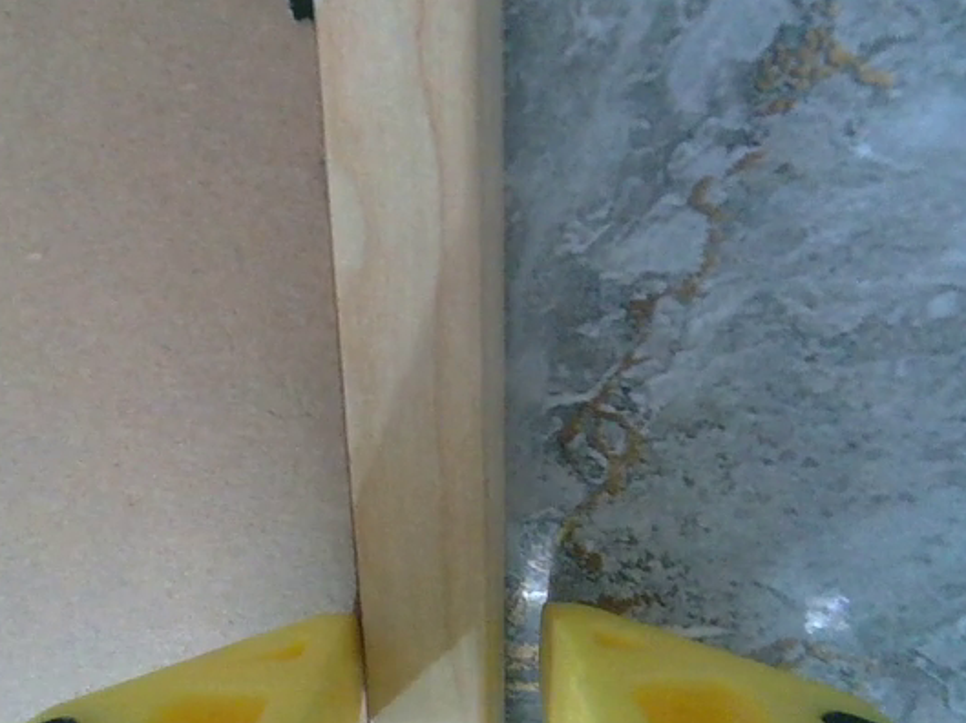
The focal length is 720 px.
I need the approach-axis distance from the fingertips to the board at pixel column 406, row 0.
0.5 centimeters.
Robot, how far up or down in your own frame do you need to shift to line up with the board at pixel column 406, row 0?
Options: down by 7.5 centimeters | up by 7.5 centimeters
up by 7.5 centimeters
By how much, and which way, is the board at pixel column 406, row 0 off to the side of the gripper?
Left by 0.4 centimeters.
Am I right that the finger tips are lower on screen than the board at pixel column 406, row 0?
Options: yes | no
yes
